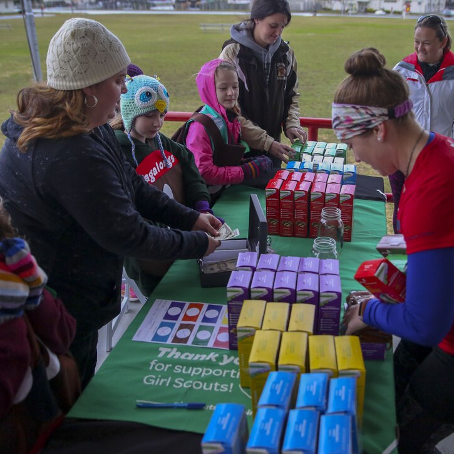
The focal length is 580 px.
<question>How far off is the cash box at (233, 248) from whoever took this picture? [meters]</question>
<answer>1.632 m from the camera.</answer>
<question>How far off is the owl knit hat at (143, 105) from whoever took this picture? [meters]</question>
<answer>1.880 m from the camera.</answer>
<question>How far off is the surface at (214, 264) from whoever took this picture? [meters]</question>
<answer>1.589 m from the camera.</answer>
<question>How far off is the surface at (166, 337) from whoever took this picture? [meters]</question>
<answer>1.383 m from the camera.</answer>
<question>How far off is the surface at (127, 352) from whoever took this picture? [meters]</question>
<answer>1.343 m from the camera.</answer>
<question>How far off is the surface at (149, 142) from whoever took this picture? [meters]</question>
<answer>1.996 m from the camera.</answer>
